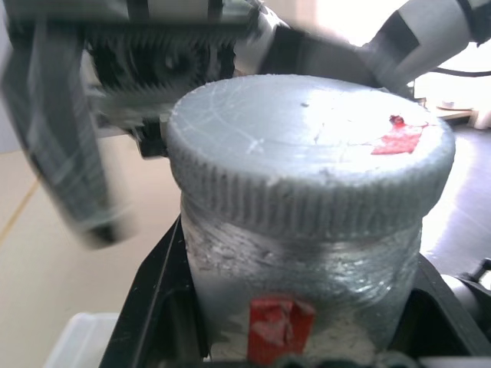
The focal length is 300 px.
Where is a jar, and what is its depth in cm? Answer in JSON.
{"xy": [309, 176], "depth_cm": 5.0}
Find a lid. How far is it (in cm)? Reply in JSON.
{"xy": [370, 184], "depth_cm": 4.9}
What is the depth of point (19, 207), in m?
0.41
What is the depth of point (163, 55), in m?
0.09
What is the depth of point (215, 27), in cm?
9.2
